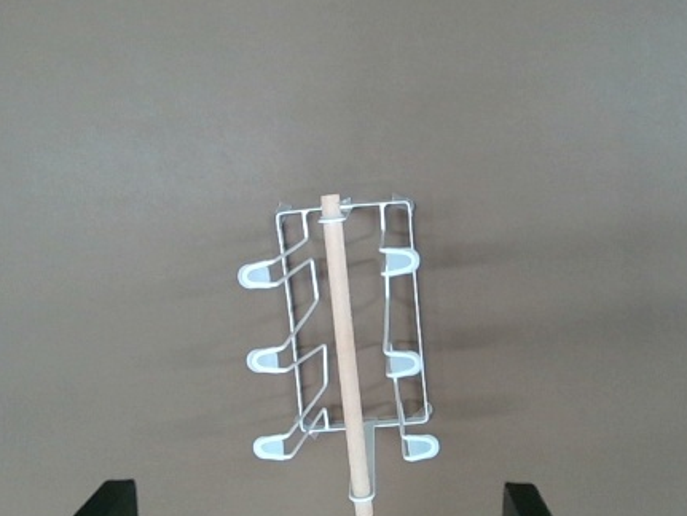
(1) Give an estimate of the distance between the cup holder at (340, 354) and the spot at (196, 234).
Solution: Roughly 24.5 cm
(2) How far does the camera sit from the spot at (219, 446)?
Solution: Roughly 65.1 cm
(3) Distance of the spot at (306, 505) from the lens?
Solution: Roughly 65.3 cm
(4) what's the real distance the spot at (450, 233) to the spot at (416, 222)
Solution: Roughly 3.5 cm
